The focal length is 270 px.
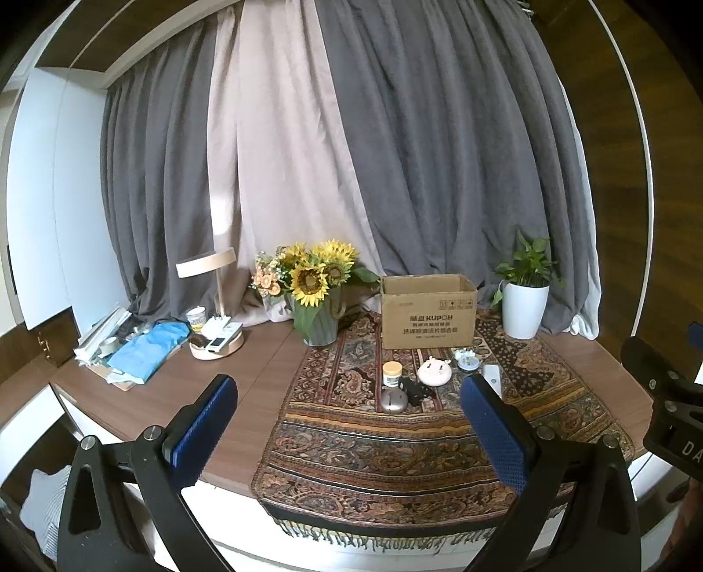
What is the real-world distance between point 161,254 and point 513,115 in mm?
1201

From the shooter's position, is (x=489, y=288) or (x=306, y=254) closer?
(x=306, y=254)

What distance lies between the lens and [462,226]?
25.63 inches

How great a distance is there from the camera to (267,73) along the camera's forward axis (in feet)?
1.875

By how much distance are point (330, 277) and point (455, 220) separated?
38.0 centimetres

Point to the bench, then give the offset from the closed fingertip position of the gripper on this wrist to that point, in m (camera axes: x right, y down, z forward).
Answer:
(246,370), offset (-0.250, 0.142, 0.489)

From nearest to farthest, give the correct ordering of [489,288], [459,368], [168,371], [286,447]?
1. [286,447]
2. [459,368]
3. [168,371]
4. [489,288]

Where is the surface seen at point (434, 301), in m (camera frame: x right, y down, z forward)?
(0.195, 0.006, 0.587)

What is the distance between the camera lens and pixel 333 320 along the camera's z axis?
69.7 centimetres

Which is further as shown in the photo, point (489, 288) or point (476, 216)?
point (489, 288)

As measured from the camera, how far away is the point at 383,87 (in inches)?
22.00

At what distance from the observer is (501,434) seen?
0.071 m

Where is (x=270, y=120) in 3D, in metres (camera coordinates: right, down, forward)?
(-0.223, -0.510, 0.632)

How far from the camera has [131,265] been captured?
87.4 cm

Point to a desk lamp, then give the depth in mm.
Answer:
(207,264), 600 mm

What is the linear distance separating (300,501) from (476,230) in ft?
2.357

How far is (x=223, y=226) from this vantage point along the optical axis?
0.769 m

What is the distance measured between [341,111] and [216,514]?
97.3cm

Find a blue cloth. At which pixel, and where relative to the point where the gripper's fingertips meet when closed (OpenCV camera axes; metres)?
(150, 348), offset (-0.620, 0.121, 0.540)

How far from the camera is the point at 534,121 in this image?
463 mm
